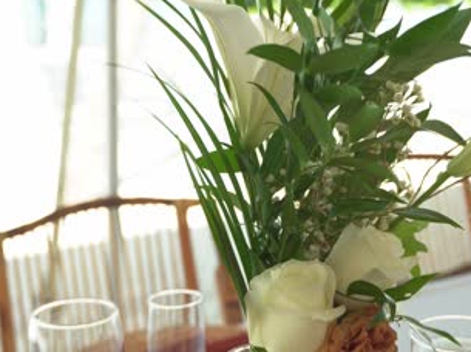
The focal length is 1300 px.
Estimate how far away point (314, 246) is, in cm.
117.3
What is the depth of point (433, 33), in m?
1.13
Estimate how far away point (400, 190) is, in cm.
115.2
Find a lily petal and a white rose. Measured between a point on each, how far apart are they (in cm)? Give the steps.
Lily petal: at (230, 42), depth ≈ 113.6 cm
White rose: at (369, 258), depth ≈ 114.2 cm
Difference in the image plane ≈ 22.5 cm
Depth difference = 114.2 - 113.6 = 0.6 cm
Total distance = √(difference in the image plane² + depth difference²) = √(22.5² + 0.6²) = 22.5 cm
